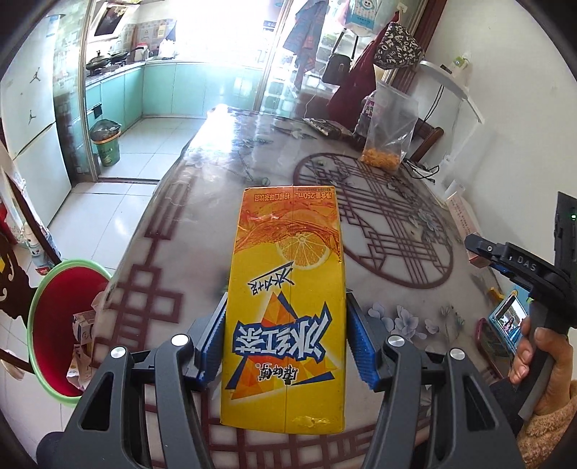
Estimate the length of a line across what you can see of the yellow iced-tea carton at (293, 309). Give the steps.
Actual span ≈ 5.5 cm
Edge pixels: (225, 309), (346, 310)
Span in the image = √((346 − 225)² + (310 − 309)²) = 121 px
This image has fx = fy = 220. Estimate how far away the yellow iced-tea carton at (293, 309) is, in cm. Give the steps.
Depth = focal length × actual span ÷ span in the image = 220 × 5.5 ÷ 121 = 10.0 cm
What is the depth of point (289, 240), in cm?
11.2
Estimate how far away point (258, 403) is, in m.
0.075
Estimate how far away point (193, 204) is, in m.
0.315
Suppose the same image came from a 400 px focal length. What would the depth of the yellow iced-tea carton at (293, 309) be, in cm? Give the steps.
Depth = focal length × actual span ÷ span in the image = 400 × 5.5 ÷ 121 = 18.2 cm
